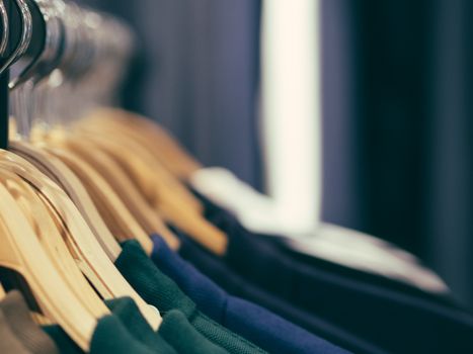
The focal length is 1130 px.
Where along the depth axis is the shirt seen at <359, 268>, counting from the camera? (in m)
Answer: 0.894 m
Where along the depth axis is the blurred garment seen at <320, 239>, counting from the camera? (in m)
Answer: 1.019 m
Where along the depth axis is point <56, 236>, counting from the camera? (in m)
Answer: 0.668 m
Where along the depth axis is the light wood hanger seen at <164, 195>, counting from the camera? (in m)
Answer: 0.946 m
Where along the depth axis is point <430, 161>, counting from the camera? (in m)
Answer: 1.335 m
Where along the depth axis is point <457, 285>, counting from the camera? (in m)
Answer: 1.301 m
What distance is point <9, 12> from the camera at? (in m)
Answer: 0.702 m
